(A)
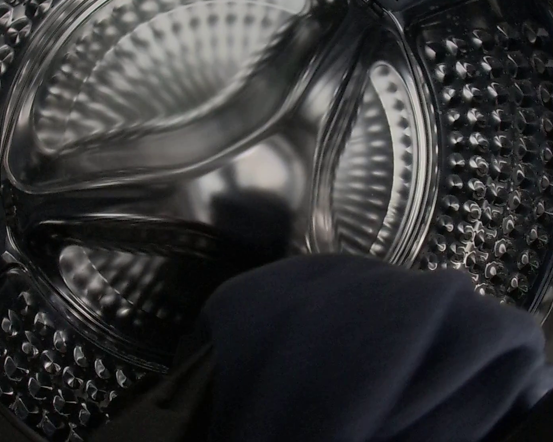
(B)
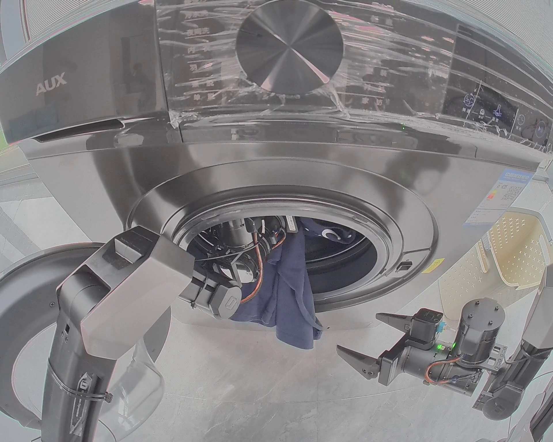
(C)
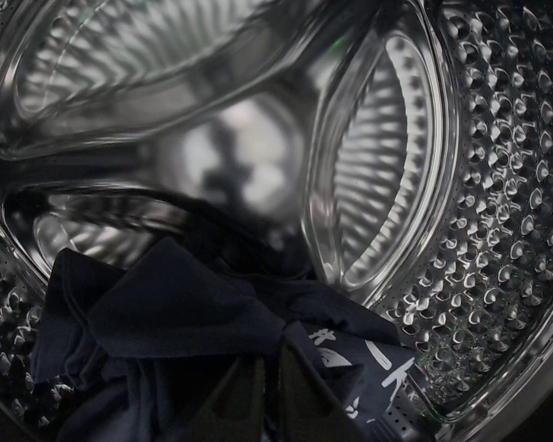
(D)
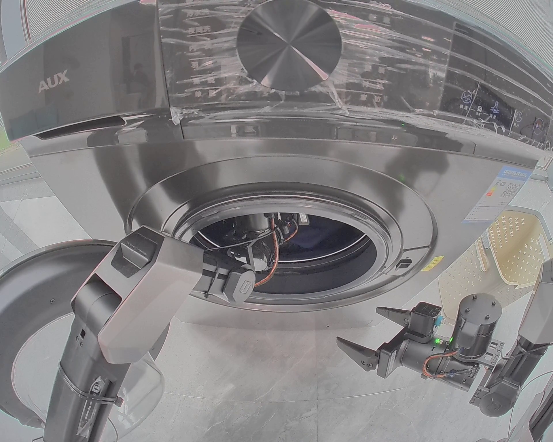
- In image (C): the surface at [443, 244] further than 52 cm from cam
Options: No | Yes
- No
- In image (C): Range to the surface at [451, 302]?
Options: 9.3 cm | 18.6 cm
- 18.6 cm
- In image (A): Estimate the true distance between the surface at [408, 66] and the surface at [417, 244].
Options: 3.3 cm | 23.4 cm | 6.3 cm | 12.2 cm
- 23.4 cm
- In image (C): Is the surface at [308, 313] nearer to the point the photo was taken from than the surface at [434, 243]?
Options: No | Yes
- Yes
